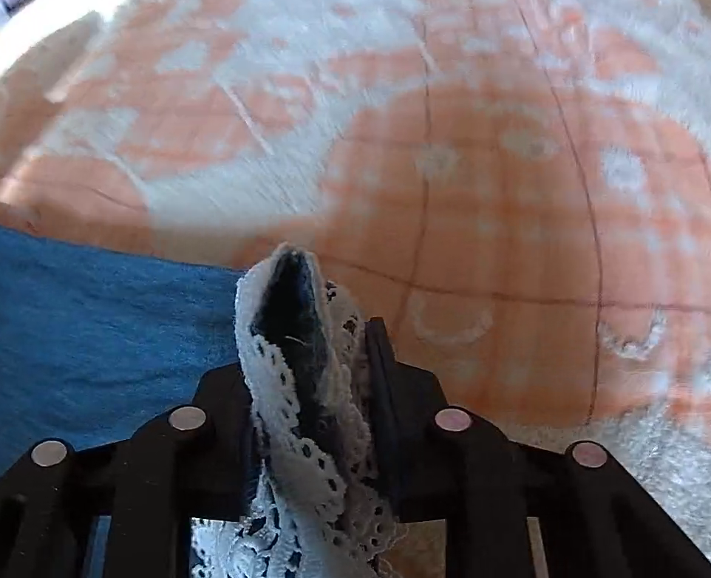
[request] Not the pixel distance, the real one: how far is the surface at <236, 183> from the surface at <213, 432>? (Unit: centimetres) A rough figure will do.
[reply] 17 cm
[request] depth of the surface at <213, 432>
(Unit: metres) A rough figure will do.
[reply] 0.08 m
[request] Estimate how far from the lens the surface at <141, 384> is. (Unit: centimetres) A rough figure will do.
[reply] 16 cm
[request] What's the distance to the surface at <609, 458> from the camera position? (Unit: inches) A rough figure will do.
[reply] 3 in
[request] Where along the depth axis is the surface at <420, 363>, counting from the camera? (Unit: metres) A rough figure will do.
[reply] 0.16 m
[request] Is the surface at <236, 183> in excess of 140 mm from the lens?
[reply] yes
